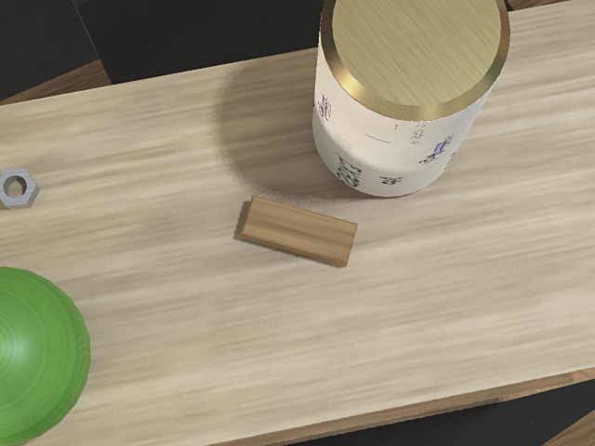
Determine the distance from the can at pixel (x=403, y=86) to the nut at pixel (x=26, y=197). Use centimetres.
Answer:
19.0 cm
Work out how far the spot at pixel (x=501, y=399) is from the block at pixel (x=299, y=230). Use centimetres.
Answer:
62.8 cm
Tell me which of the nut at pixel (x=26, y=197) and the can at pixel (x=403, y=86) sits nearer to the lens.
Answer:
the can
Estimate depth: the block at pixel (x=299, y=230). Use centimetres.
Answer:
48.0 cm
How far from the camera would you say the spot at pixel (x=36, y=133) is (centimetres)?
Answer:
50.1 cm
